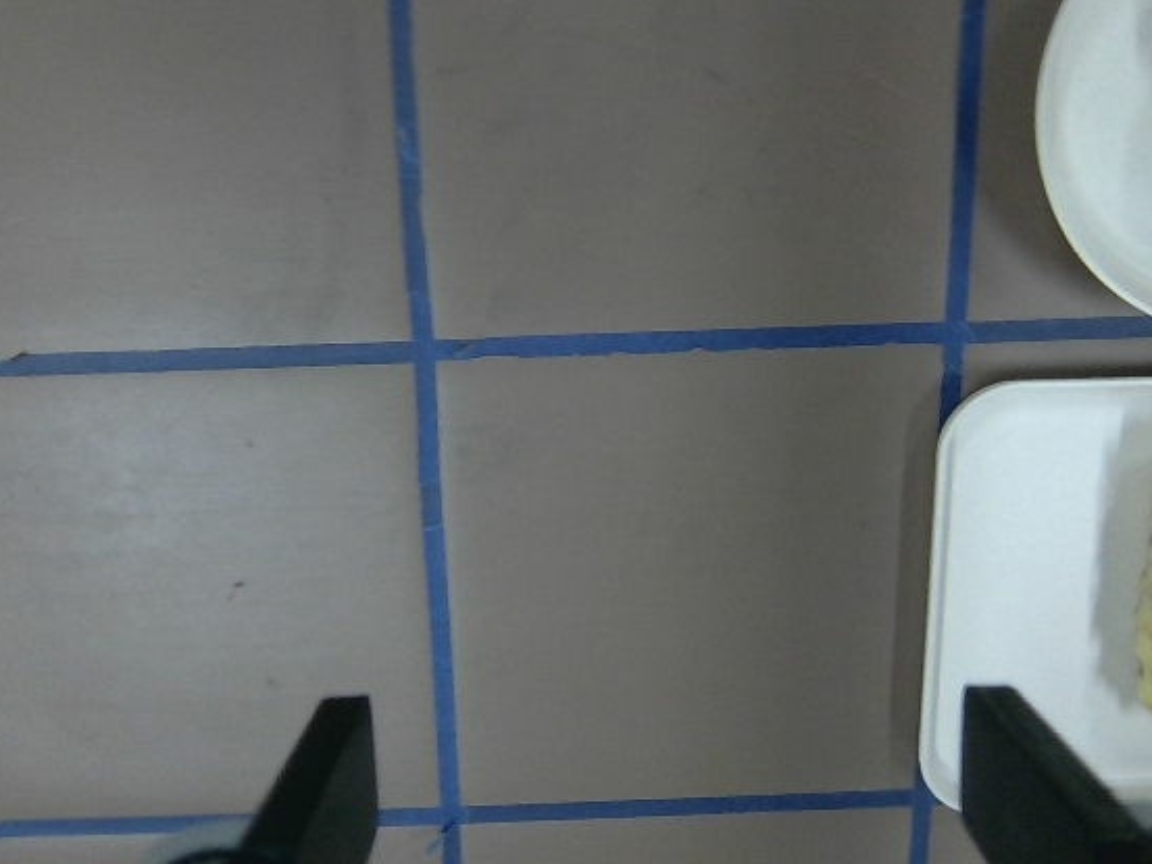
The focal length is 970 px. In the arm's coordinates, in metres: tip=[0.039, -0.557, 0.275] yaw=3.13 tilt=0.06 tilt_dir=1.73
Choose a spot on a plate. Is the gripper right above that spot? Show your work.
Plate: pixel (1142, 123)
Where the gripper would land: (611, 388)
Offset right in the picture ~ 0.229 m
Offset up in the picture ~ 0.111 m
Picture right, in the arm's axes = (cos(yaw), sin(yaw)) = (cos(3.13), sin(3.13)) = (-1.000, 0.012)
Picture up, in the arm's axes = (-sin(yaw), cos(yaw)) = (-0.012, -1.000)
Move = offset right * picture right + offset up * picture up = 0.229 * (-1.000, 0.012) + 0.111 * (-0.012, -1.000) = (-0.230, -0.108) m
Goal = tip + move = (0.039, -0.557) + (-0.230, -0.108) = (-0.191, -0.665) m
Distance to move = sqrt((-0.230)**2 + (-0.108)**2) = 0.254 m
Lined up (within 0.02 m)? 0.254 >= 0.02, so no
